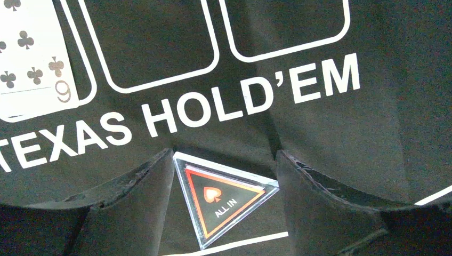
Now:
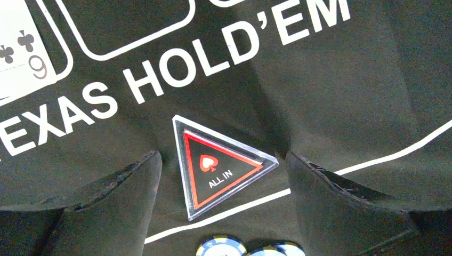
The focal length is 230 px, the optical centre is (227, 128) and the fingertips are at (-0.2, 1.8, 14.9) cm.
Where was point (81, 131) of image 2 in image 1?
[93, 153]
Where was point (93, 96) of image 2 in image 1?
[110, 124]
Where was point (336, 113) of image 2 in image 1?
[336, 169]
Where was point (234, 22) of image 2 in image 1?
[253, 76]
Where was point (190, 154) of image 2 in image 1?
[194, 188]
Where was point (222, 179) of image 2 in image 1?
[227, 208]
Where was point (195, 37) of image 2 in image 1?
[215, 84]
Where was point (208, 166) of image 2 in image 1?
[212, 197]
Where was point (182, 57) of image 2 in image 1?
[199, 101]
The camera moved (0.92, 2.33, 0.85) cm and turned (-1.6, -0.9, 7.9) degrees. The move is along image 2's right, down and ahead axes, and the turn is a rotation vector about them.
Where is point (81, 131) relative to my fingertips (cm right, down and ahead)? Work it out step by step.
Same point in image 1: (93, 153)
Lens distortion: small
Corrected for the turn = (93, 153) rotated by (1.6, 0.9, -7.9) degrees = (102, 164)
Shift in y = 164 - 131 = 33 px
Pixels from centre = 164 - 128 = 36 px
Depth = (focal length × move down - pixels from centre × move ahead) / shift = (230 × 2.33 - 36 × 0.85) / 33 = (535.9 - 30.6) / 33 = 505.3 / 33 = 15.3 cm
Right of the camera = (x - centre x) × depth / focal length = (81 - 227) × 15.3 / 230 = -9.7 cm
Down from the camera = (y - centre y) × depth / focal length = (131 - 128) × 15.3 / 230 = 0.2 cm
From the fingertips = (right, down, depth) - fingertips = (-9.7, 0.2, 15.3) - (-0.2, 1.8, 14.9) = (-9.5, -1.6, 0.4) cm
If I closed now, would that point be between the fingertips? no
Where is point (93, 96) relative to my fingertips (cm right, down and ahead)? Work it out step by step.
Same point in image 1: (110, 124)
Lens distortion: small
Corrected for the turn = (110, 124) rotated by (1.6, 0.9, -7.9) degrees = (115, 133)
Shift in y = 133 - 96 = 37 px
Pixels from centre = 133 - 128 = 5 px
Depth = (focal length × move down - pixels from centre × move ahead) / shift = (230 × 2.33 - 5 × 0.85) / 37 = (535.9 - 4.25) / 37 = 531.65 / 37 = 14.4 cm
Right of the camera = (x - centre x) × depth / focal length = (93 - 227) × 14.4 / 230 = -8.4 cm
Down from the camera = (y - centre y) × depth / focal length = (96 - 128) × 14.4 / 230 = -2.0 cm
From the fingertips = (right, down, depth) - fingertips = (-8.4, -2.0, 14.4) - (-0.2, 1.8, 14.9) = (-8.2, -3.8, -0.5) cm
If I closed now, would that point be between the fingertips? no
